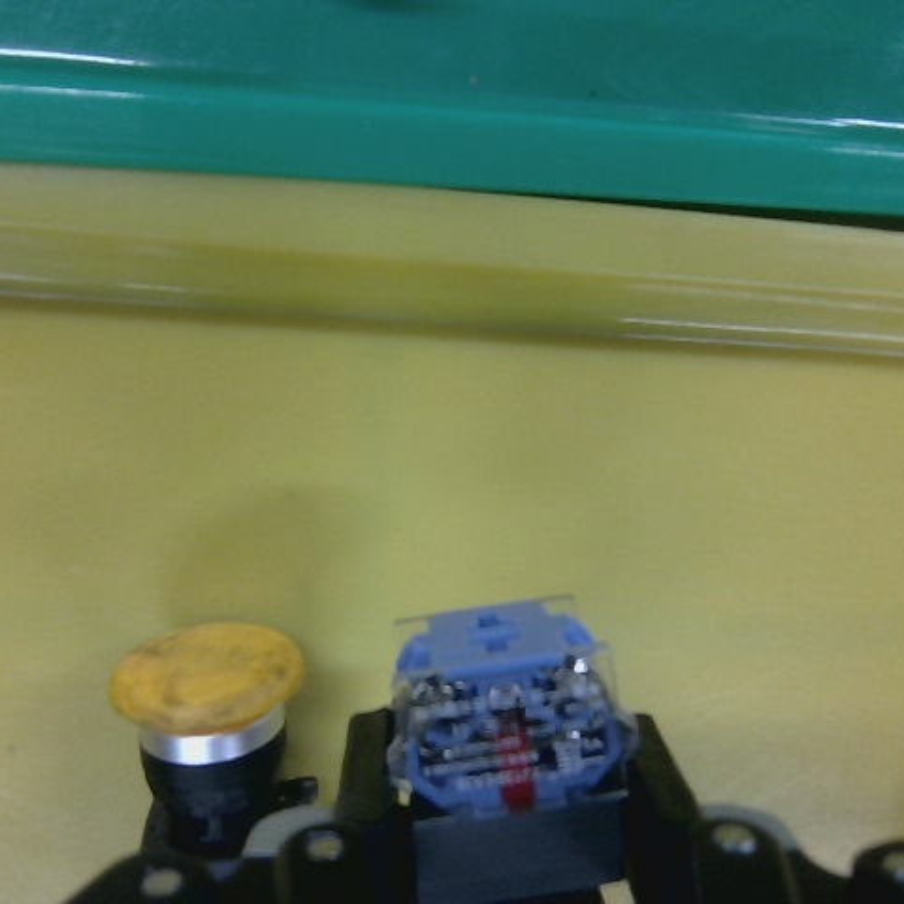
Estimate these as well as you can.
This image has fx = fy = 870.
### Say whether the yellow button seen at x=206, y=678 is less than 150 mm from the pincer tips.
yes

